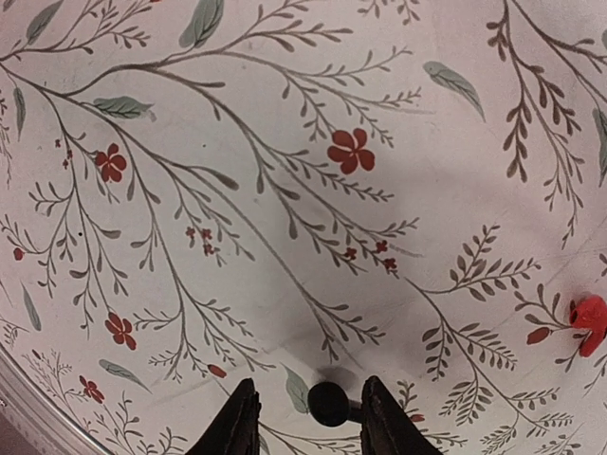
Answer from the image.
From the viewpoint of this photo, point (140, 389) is 13.1 cm away.
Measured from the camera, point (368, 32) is 8.5 cm away.
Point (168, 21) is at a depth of 9.0 cm.
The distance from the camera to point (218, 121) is 9.7 cm.
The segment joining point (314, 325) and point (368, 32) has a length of 9.8 cm.
